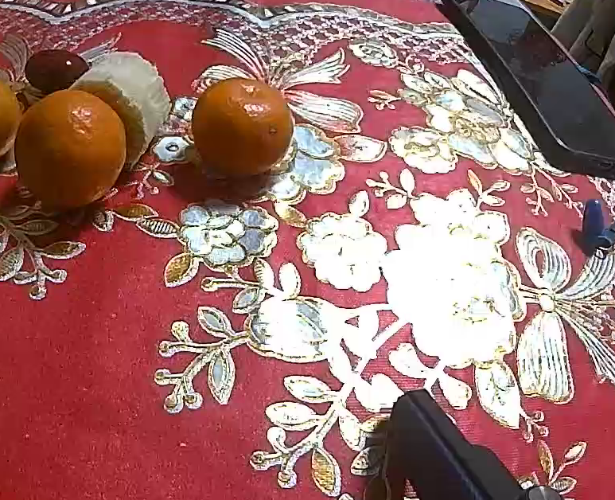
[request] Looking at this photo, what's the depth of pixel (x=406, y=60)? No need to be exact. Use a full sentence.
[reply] The distance from the camera to pixel (x=406, y=60) comes out to 233 mm.
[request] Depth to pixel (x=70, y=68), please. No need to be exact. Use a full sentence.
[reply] The camera is separated from pixel (x=70, y=68) by 160 mm.
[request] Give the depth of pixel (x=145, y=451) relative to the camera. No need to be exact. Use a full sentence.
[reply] In camera coordinates, pixel (x=145, y=451) has a depth of 103 mm.
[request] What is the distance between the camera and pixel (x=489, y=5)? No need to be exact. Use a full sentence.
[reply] The distance from the camera to pixel (x=489, y=5) comes out to 291 mm.
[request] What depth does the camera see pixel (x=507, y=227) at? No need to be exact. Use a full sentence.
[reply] The distance between the lens and pixel (x=507, y=227) is 174 mm.
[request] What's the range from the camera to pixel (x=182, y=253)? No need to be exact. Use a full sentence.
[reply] Pixel (x=182, y=253) has a depth from the camera of 138 mm.
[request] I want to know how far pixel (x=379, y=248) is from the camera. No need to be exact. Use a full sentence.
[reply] In camera coordinates, pixel (x=379, y=248) has a depth of 154 mm.
